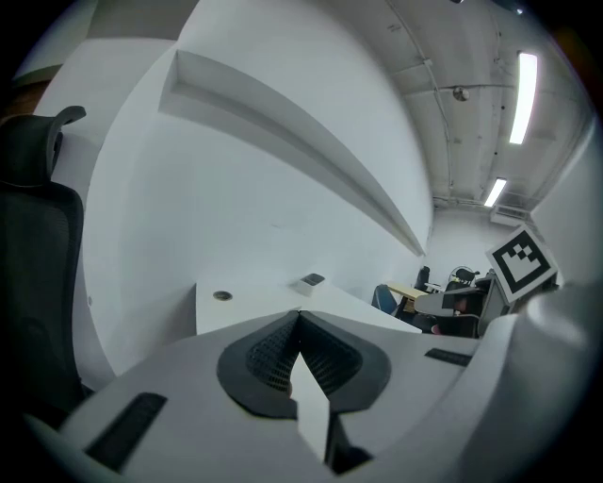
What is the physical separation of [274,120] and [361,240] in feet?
2.821

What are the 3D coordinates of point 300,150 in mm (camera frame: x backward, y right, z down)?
(-533, 3, -389)

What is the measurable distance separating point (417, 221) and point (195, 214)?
2153 mm

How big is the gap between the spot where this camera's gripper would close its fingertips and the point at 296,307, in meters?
0.418

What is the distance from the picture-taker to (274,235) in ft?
1.840

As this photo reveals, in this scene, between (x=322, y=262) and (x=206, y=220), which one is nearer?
(x=206, y=220)

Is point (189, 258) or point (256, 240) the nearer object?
point (189, 258)

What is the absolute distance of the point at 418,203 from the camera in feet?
4.650

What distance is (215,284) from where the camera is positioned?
459 mm

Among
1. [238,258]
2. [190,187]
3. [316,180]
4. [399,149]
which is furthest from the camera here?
[399,149]

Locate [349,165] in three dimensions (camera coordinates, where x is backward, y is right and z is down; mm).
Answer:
(-634, 247, -387)

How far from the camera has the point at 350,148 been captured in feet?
1.714

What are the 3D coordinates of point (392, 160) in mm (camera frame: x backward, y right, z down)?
(-795, 640, -569)

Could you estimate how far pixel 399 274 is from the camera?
1786mm

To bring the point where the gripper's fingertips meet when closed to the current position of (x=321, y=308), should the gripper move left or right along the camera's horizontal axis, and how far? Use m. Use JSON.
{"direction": "right", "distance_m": 0.081}

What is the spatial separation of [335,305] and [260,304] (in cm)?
33.6

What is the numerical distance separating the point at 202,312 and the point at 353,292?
1.052 m

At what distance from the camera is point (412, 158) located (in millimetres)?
1088

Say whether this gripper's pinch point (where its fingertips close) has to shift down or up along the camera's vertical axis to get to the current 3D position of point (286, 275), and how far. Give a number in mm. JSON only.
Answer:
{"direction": "down", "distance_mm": 97}

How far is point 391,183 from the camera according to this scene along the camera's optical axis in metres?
0.819

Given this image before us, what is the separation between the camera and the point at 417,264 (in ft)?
8.546

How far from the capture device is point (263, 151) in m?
0.452

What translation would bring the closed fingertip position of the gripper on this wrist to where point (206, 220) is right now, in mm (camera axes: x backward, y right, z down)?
(-296, -304, -127)

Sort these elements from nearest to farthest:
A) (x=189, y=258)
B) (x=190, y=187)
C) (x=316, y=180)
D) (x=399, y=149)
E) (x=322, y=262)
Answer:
1. (x=190, y=187)
2. (x=189, y=258)
3. (x=316, y=180)
4. (x=322, y=262)
5. (x=399, y=149)

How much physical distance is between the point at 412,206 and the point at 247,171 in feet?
5.117

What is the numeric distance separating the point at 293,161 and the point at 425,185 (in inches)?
90.32

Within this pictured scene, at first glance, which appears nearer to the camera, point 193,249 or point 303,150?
point 193,249
